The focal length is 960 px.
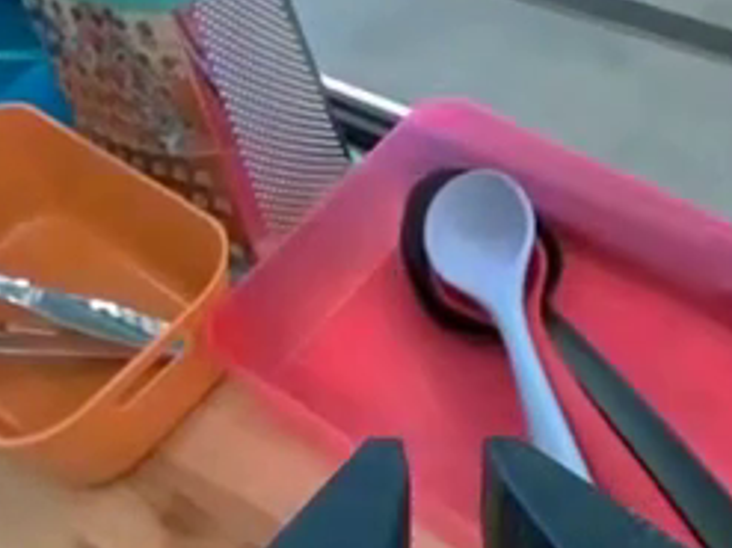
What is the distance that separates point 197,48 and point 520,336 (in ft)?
0.62

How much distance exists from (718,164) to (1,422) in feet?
4.60

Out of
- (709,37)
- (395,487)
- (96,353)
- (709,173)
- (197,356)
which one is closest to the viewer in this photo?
(395,487)

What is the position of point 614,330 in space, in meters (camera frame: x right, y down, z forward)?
(0.124, 0.028, 0.480)

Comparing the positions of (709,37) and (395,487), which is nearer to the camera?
(395,487)

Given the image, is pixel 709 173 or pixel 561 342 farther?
pixel 709 173

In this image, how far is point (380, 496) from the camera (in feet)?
0.28

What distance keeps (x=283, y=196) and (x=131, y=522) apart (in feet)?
0.59

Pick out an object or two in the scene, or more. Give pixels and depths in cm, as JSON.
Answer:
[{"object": "grey spoon", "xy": [499, 282], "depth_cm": 45.3}]

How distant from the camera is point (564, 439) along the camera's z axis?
0.38 m

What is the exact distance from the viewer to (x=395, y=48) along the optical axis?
6.291 ft

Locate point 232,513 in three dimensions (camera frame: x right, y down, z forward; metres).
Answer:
(-0.064, 0.115, 0.457)

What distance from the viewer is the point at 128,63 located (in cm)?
44.5

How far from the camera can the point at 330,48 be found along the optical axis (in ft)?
6.37

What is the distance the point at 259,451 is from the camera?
475 millimetres

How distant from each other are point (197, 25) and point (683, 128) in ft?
4.66

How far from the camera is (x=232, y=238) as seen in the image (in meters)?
0.52

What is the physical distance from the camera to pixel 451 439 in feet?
1.51
